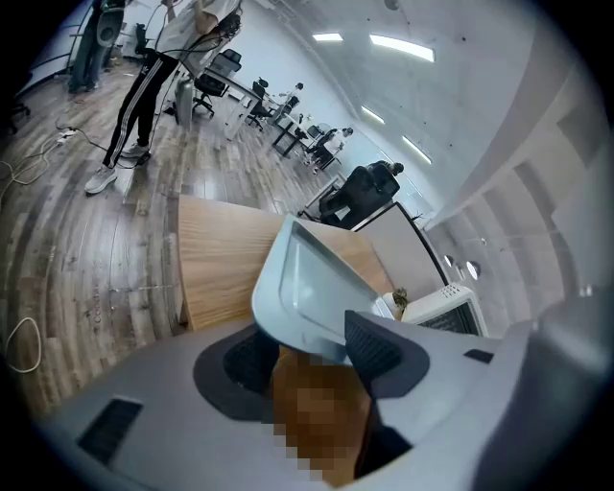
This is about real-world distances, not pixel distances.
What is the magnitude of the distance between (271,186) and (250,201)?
58.3 cm

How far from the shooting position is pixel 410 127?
306.5cm

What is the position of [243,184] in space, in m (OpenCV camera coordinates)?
(-0.734, -0.643, 1.433)

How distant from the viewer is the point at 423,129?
2.772 meters

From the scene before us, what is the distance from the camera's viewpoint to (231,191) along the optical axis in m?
1.254

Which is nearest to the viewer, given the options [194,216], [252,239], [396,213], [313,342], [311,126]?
[313,342]

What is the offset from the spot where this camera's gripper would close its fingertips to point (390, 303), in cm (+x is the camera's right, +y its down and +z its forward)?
(23.6, 12.9, 27.7)

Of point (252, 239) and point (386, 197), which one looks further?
point (386, 197)

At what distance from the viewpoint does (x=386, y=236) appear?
71.3 cm

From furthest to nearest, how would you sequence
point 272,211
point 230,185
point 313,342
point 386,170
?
point 272,211 → point 230,185 → point 386,170 → point 313,342

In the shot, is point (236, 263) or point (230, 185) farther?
point (230, 185)

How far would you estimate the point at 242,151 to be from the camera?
181.0 centimetres

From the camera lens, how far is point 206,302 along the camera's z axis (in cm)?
10.8

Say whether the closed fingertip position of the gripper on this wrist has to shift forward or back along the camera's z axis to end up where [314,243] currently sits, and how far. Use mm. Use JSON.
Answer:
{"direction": "forward", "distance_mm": 73}

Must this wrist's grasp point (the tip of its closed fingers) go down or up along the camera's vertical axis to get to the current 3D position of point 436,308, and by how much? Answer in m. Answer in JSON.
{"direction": "down", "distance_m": 0.142}

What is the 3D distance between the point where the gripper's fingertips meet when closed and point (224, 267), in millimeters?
108

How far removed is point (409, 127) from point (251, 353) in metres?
5.495

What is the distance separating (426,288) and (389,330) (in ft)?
2.526

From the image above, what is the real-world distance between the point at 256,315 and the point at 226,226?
137 mm

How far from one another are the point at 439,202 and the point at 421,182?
0.840 meters

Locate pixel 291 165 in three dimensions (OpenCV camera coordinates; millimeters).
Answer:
(-425, -1721, 2947)

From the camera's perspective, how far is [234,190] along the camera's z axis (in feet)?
4.231

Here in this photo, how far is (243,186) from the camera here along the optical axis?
1419 millimetres

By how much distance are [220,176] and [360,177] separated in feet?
4.491

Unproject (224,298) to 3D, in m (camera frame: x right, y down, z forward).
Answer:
(-0.082, 0.054, 0.123)

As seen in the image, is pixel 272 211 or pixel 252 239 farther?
pixel 272 211

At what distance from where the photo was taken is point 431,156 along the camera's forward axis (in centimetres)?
314.8
